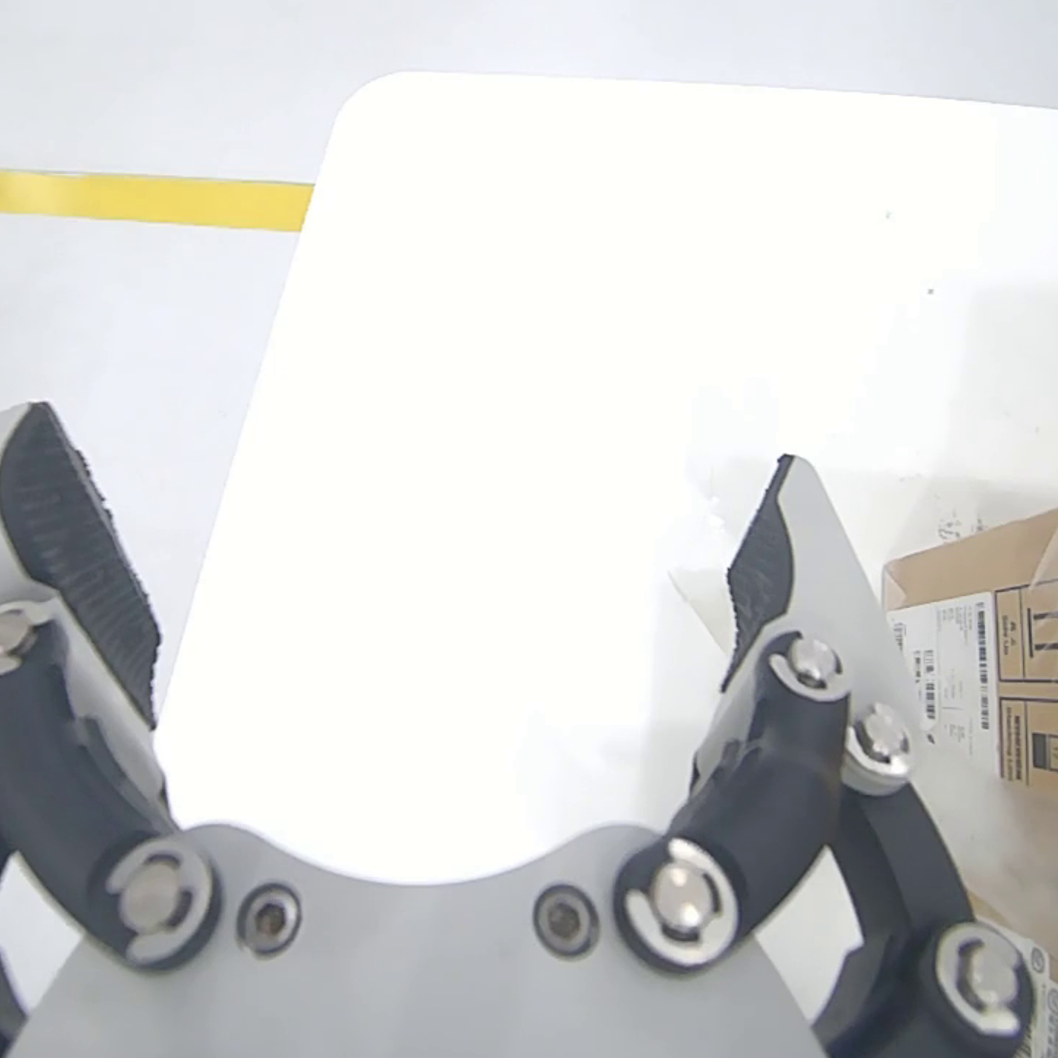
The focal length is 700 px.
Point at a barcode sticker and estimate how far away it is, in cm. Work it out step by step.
Position in the image: (941, 643)
Edge pixels: (941, 602), (946, 745)
Span in pixels = √((946 − 941)² + (745 − 602)²) = 143 px
True span ≈ 5.7 cm
Distance from the camera = focal length × true span ÷ span in pixels = 700 × 5.7 ÷ 143 = 27.9 cm
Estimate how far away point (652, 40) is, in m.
1.233
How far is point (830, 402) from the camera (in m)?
0.386
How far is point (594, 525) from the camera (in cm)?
38.7
